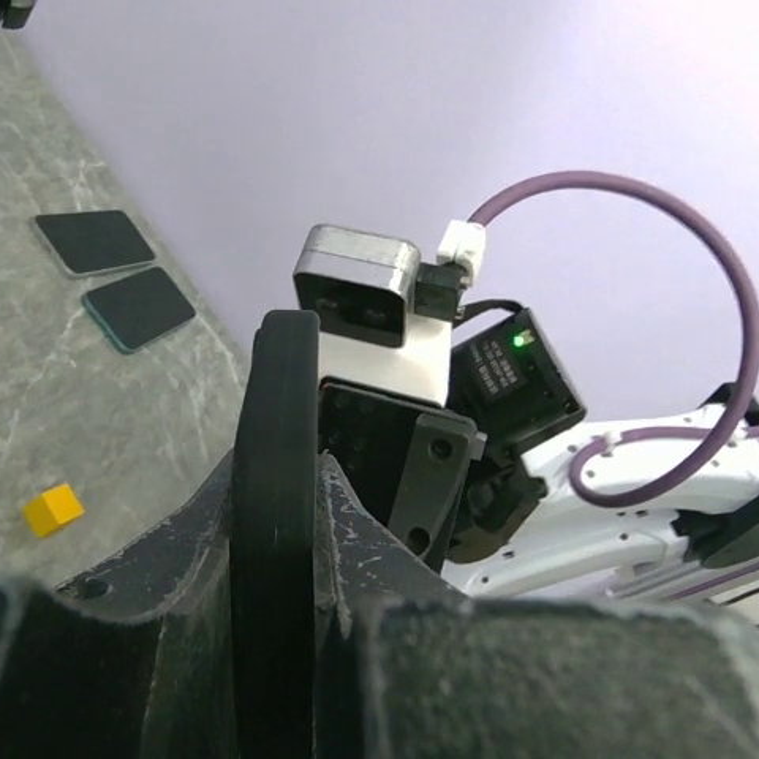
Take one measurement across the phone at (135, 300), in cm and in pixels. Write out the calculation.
Physical span: about 7.1 cm
Opposite edges: (124, 279), (156, 339)
Span in the image = sqrt((156 - 124)^2 + (339 - 279)^2) = 68 px
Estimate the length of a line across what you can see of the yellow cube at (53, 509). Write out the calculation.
Physical span: about 3.6 cm
Opposite edges: (29, 524), (75, 497)
Span in the image = sqrt((75 - 29)^2 + (524 - 497)^2) = 53 px
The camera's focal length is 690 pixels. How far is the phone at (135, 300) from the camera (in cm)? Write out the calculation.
Distance = focal length * physical span / span in the image = 690 * 7.1 / 68 = 72.0 cm
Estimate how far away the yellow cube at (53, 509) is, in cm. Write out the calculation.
Distance = focal length * physical span / span in the image = 690 * 3.6 / 53 = 46.9 cm
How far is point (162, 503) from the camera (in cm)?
58.2
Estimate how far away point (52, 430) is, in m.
0.530
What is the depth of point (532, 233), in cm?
72.4
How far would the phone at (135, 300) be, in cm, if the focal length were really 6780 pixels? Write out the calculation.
Distance = focal length * physical span / span in the image = 6780 * 7.1 / 68 = 707.9 cm
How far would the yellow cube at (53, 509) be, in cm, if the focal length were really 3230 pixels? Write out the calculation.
Distance = focal length * physical span / span in the image = 3230 * 3.6 / 53 = 219.4 cm
